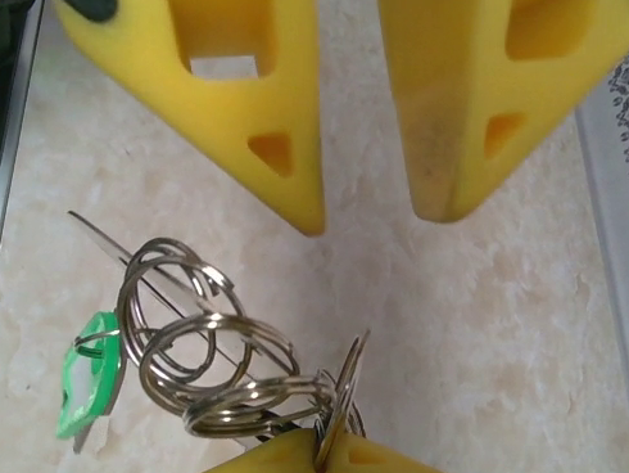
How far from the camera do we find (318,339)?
0.446 meters

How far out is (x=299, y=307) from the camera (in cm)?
44.7

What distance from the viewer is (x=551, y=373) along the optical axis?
57.2 cm

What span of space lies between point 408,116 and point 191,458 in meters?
0.352

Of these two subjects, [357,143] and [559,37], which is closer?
[559,37]

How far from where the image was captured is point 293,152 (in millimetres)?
63

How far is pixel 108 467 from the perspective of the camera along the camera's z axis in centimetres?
33.7

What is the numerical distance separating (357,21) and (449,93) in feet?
1.918

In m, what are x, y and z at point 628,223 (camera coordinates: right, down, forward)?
(0.449, -0.019, 0.714)

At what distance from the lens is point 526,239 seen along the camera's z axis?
627 millimetres

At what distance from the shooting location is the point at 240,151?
0.061 m

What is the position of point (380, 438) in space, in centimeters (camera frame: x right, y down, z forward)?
(6.0, 18.2, 44.3)

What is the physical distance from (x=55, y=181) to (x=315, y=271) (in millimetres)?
225

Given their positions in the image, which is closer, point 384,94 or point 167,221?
point 167,221

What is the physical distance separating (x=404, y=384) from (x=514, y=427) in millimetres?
147

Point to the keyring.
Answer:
(211, 364)

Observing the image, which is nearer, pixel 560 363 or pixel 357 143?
pixel 357 143

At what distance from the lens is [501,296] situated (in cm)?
57.2

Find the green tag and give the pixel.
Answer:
(86, 377)
